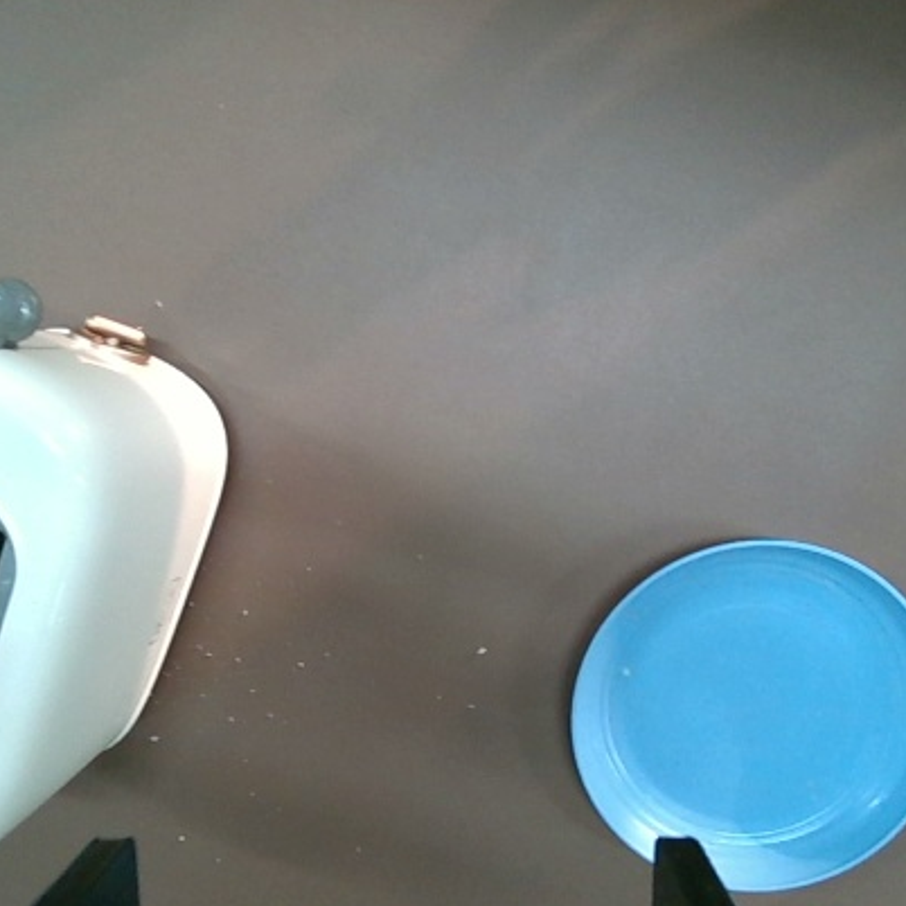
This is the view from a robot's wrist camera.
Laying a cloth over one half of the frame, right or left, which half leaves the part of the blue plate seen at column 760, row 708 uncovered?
Left
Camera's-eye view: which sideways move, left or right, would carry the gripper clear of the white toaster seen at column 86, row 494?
Right
